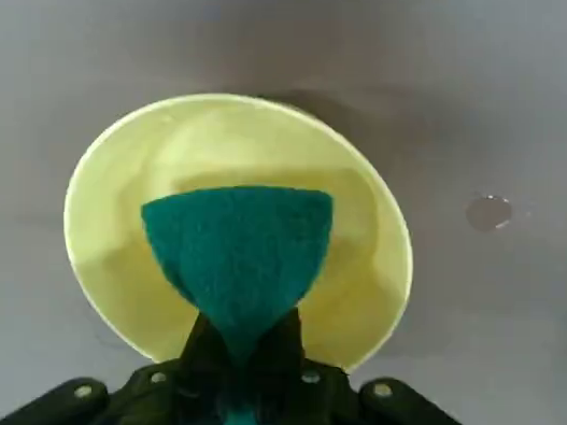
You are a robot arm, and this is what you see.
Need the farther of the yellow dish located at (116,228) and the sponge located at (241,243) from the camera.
yellow dish
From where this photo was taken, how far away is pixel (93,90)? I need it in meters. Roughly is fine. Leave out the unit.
0.17
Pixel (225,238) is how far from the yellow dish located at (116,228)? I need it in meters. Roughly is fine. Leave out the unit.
0.05
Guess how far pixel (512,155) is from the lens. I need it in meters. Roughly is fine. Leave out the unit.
0.16
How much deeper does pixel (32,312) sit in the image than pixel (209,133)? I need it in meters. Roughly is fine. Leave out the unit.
0.07
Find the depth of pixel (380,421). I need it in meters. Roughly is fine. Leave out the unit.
0.09
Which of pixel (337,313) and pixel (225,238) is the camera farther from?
pixel (337,313)
